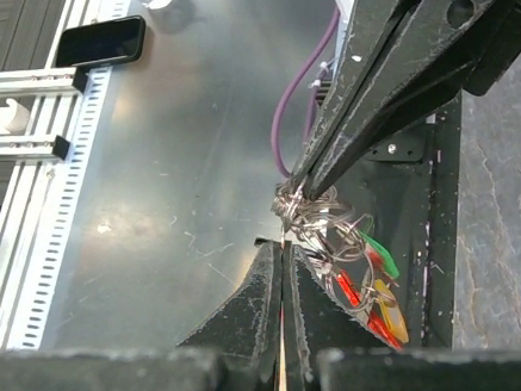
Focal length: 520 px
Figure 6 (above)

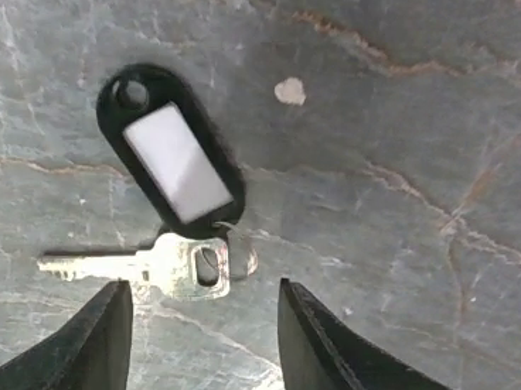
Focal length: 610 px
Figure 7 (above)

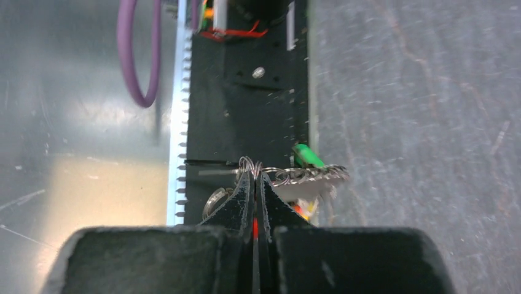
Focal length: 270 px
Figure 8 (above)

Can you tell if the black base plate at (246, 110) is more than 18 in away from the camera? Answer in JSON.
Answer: {"value": false}
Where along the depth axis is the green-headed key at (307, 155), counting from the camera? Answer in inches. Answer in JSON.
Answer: {"value_in": 11.3}
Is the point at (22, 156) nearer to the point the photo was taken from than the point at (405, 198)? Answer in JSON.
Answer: {"value": true}
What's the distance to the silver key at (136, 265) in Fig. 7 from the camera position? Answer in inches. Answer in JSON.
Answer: {"value_in": 6.5}
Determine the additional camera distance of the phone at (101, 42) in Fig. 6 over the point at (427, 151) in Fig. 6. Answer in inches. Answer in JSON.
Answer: {"value_in": 8.0}
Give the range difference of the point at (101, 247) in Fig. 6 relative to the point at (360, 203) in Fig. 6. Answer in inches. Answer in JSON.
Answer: {"value_in": 3.8}
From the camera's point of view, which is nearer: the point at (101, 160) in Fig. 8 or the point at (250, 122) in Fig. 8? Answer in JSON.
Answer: {"value": "point at (101, 160) in Fig. 8"}
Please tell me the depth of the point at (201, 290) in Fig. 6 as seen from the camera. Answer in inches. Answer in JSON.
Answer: {"value_in": 24.3}
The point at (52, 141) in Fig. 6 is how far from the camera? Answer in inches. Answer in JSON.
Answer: {"value_in": 28.8}
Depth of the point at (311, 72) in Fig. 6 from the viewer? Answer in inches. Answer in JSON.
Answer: {"value_in": 26.1}
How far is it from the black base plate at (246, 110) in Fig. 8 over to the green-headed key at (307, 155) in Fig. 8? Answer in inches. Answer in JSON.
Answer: {"value_in": 3.2}
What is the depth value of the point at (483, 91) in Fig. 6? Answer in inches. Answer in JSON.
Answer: {"value_in": 7.9}
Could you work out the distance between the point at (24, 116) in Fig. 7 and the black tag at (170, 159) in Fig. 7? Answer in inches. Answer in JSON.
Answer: {"value_in": 1.4}
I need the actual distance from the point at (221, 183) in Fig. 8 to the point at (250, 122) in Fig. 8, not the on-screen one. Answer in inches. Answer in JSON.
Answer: {"value_in": 2.7}
